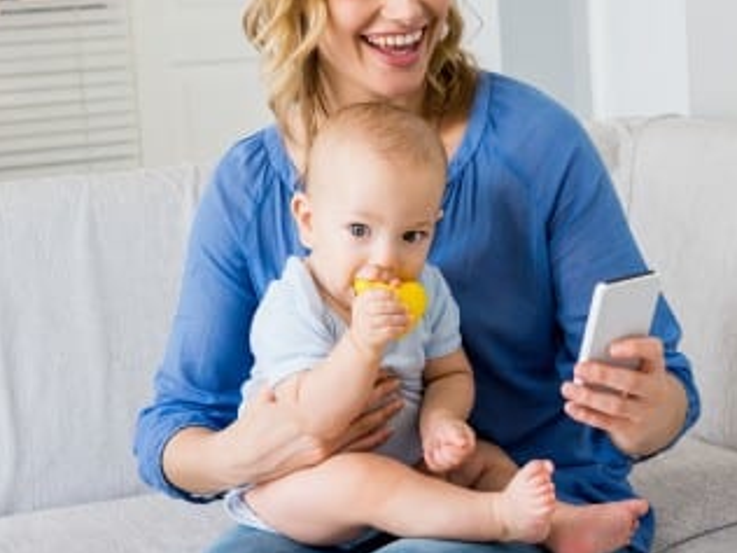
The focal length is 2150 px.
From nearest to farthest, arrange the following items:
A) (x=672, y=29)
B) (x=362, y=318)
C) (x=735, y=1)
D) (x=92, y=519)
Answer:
(x=362, y=318), (x=92, y=519), (x=735, y=1), (x=672, y=29)

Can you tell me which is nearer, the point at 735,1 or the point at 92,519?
the point at 92,519

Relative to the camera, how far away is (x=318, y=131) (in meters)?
2.15

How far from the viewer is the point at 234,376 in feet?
7.09

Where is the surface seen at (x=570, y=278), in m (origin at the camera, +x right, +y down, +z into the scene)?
(0.20, 0.00, 2.08)

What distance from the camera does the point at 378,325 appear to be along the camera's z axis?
186 centimetres

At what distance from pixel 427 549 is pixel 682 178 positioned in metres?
0.99

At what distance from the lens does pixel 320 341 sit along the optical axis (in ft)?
6.54

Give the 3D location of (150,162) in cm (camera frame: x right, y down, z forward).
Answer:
(-53, -28, 528)

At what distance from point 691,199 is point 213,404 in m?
0.83

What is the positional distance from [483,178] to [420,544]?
0.40m

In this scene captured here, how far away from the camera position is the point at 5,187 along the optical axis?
8.88 feet

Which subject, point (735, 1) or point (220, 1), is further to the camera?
point (220, 1)

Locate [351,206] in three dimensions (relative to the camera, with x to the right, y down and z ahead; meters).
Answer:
(-0.02, -0.06, 1.92)

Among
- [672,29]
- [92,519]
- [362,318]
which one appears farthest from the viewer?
[672,29]

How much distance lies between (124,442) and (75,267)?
223 mm

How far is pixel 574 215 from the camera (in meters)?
2.09

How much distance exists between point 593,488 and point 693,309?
59 centimetres

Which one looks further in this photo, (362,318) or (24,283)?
(24,283)

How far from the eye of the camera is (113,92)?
525 cm

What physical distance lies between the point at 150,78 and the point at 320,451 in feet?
11.1

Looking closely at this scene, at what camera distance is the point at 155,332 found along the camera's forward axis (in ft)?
8.77

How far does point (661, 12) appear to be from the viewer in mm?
4908
